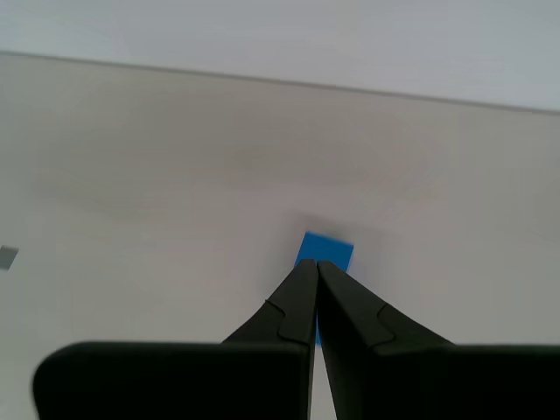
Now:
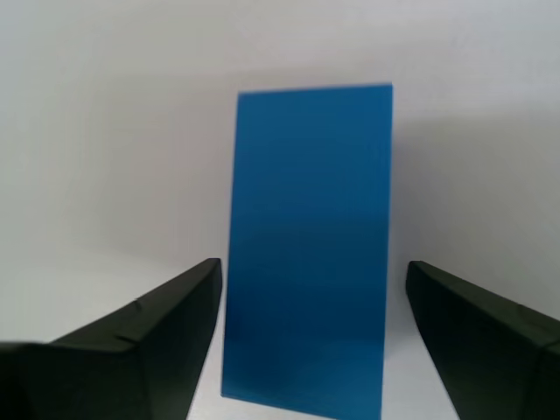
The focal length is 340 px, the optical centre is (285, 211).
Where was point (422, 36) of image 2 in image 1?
[370, 224]
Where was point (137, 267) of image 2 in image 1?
[231, 277]
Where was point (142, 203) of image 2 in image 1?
[242, 250]
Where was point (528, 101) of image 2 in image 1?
[398, 259]
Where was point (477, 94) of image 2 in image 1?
[382, 251]
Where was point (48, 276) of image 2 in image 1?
[184, 269]
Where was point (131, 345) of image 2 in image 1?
on the gripper
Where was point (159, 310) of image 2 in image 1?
on the gripper
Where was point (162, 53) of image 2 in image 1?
[269, 193]
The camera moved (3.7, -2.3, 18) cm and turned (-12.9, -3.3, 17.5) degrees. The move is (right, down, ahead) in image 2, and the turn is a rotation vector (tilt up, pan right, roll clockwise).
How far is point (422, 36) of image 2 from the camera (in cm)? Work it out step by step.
In image 1: (370, 224)
Lens distortion: small
Corrected for the turn = (370, 224) rotated by (12.9, 3.3, -17.5) degrees = (381, 117)
Parallax in y = 117 - 36 = 81 px
Pixels from centre = 117 - 211 = -94 px
Depth = (focal length · move down - pixels from centre · move ahead) / parallax = (340 · (-2.3) - (-94) · 18) / 81 = (-782 - (-1692)) / 81 = 910 / 81 = 11.2 cm
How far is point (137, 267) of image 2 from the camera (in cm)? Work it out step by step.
In image 1: (231, 277)
Lens distortion: small
Corrected for the turn = (231, 277) rotated by (12.9, 3.3, -17.5) degrees = (262, 210)
Parallax in x = 262 - 137 = 125 px
Pixels from centre = 262 - 285 = -23 px
Depth = (focal length · move right - pixels from centre · move ahead) / parallax = (340 · 3.7 - (-23) · 18) / 125 = (1258 - (-414)) / 125 = 1672 / 125 = 13.4 cm
